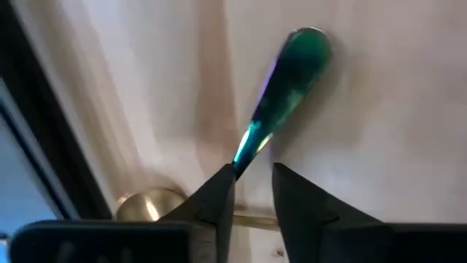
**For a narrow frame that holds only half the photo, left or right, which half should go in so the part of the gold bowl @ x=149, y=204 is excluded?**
right

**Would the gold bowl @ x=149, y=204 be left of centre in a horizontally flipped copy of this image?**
no

